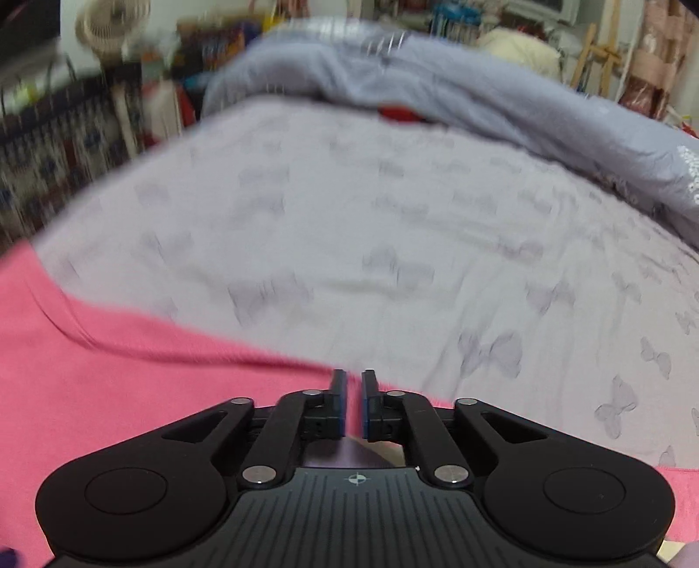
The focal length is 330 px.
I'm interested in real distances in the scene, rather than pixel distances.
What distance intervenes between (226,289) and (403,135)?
0.37 meters

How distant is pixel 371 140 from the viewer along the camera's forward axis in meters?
0.41

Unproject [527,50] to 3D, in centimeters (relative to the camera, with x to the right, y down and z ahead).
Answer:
(64.4, -95.8, 83.2)

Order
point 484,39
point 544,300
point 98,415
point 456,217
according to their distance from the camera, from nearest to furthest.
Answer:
point 98,415
point 544,300
point 456,217
point 484,39

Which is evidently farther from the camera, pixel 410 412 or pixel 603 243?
pixel 603 243

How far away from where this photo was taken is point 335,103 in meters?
0.51

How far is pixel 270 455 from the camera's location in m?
0.06

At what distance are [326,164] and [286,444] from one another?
327 mm

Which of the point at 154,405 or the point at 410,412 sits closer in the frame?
the point at 410,412

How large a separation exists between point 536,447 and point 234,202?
0.937ft

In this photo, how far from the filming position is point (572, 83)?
1.20m

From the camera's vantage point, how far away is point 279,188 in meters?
0.29

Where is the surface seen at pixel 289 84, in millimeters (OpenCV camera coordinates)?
(-125, -401, 496)

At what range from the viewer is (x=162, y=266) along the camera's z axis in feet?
0.68

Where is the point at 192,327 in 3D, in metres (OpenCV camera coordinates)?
(-0.097, 0.014, 0.174)

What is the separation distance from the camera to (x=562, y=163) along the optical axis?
476 mm

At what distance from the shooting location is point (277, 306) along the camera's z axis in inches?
7.74

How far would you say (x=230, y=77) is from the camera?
0.50 m

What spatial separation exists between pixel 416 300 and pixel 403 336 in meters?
0.03

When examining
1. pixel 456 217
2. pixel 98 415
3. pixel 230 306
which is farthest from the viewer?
pixel 456 217

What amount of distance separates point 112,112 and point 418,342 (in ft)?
4.21

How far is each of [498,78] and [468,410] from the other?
580 mm

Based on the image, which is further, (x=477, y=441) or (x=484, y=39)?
(x=484, y=39)
